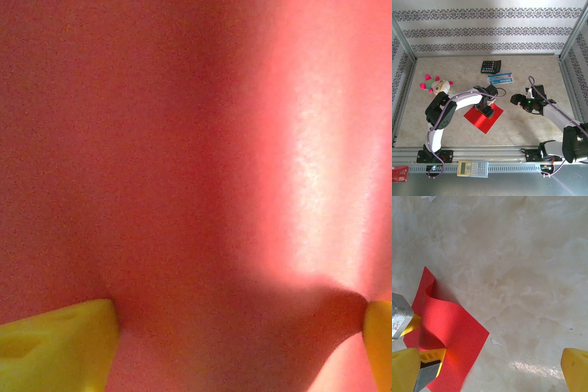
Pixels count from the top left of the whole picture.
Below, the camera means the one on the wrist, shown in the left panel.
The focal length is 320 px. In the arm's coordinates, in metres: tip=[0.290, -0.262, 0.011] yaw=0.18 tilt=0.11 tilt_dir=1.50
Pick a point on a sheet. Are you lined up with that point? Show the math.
Sheet: pixel (186, 122)
Going straight down, the gripper lands at: (240, 315)
Gap right in the picture ≈ -0.012 m
Gap up in the picture ≈ 0.056 m
Picture right, in the arm's axes = (cos(yaw), sin(yaw)) = (cos(0.18), sin(0.18)) = (0.984, 0.179)
Picture up, in the arm's axes = (-sin(yaw), cos(yaw)) = (-0.179, 0.984)
Move = gap right × picture right + gap up × picture up = -0.012 × (0.984, 0.179) + 0.056 × (-0.179, 0.984) = (-0.022, 0.053) m
Goal = tip + move = (0.290, -0.262) + (-0.022, 0.053) = (0.268, -0.209) m
Distance to move = √((-0.022)² + 0.053²) = 0.057 m
Lined up (within 0.02 m)? 0.057 ≥ 0.02, so no
